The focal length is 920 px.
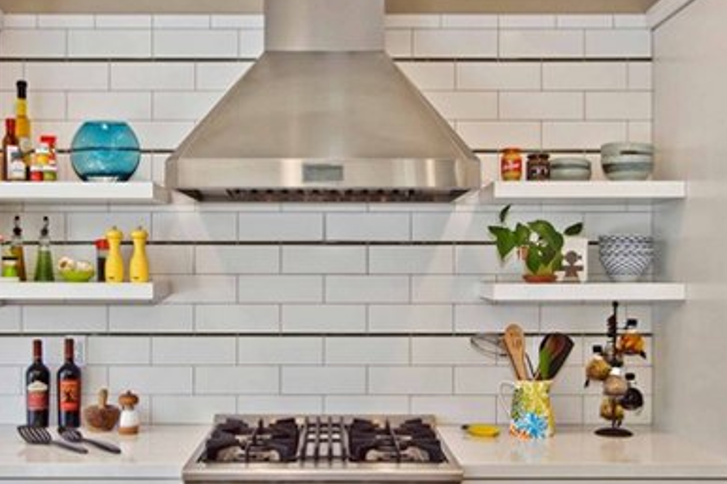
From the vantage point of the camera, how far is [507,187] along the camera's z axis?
2.84m

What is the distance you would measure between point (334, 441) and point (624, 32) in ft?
5.56

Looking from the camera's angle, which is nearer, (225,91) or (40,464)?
(40,464)

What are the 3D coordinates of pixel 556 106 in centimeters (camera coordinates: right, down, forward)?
(66, -46, 318)

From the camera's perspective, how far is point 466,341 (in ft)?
10.3

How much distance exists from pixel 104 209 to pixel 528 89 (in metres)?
1.51

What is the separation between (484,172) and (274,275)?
2.64 feet

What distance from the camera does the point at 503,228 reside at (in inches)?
118

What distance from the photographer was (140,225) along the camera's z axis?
3100 millimetres

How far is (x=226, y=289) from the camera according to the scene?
3116 millimetres

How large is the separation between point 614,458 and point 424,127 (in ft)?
3.54

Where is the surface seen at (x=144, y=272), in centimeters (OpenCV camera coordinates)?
(-70, 10, 291)

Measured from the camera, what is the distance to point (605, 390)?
9.79ft

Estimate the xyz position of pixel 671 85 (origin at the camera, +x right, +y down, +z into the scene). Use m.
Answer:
(0.98, -0.50, 3.00)

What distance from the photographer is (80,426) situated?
3000mm

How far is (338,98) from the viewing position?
2.66 meters

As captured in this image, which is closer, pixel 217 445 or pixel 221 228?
pixel 217 445

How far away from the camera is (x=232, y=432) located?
2847 mm

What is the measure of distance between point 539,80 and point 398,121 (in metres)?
0.78

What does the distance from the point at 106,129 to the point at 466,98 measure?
1.21 meters
